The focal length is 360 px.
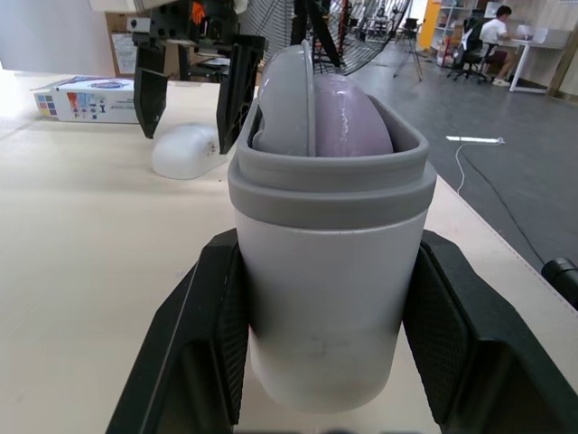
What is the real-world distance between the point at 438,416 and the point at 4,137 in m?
0.380

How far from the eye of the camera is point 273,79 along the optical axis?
0.249 ft

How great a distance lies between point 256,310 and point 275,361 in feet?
0.045

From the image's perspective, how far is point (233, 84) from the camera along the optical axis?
0.244m

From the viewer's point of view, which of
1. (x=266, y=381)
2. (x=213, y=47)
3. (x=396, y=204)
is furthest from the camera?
(x=213, y=47)

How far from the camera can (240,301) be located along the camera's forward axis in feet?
0.251

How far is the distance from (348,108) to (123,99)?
352mm

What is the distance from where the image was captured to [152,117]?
28.0 centimetres

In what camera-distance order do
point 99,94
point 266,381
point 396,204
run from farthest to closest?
point 99,94 > point 266,381 > point 396,204

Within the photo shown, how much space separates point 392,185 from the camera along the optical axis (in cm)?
6.3

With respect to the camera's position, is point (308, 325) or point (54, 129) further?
point (54, 129)

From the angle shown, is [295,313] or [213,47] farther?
[213,47]

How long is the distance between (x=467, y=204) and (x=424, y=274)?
203 millimetres

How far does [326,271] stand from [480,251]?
0.542ft

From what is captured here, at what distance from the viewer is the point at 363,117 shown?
76 mm

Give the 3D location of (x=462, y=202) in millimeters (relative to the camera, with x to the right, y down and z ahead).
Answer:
(123, -8, 252)

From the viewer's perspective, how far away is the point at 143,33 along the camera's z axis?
24.3 centimetres

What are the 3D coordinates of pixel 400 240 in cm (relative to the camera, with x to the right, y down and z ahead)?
(2.1, 0.5, 6.7)

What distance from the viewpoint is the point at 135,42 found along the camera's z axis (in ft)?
0.823

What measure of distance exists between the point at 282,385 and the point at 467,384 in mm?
42

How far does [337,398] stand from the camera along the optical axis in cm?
8.2

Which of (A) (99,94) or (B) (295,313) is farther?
(A) (99,94)

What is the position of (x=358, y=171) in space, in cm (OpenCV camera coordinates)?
(1.2, -0.7, 6.0)
